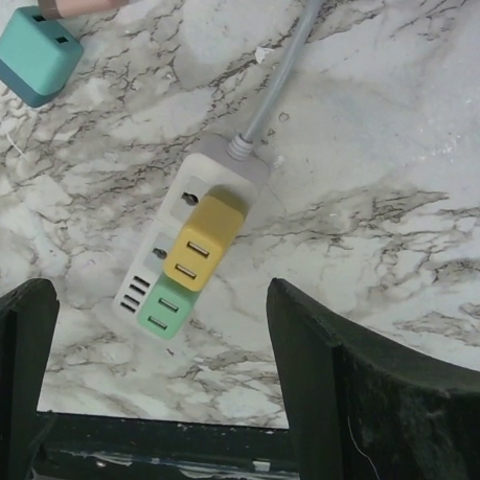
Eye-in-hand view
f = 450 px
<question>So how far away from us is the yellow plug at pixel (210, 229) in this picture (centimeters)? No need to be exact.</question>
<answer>Roughly 23 centimeters.</answer>
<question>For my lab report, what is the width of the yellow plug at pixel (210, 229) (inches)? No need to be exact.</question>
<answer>Roughly 1 inch.</answer>
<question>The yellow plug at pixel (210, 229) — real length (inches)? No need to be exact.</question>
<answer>Roughly 2 inches.</answer>
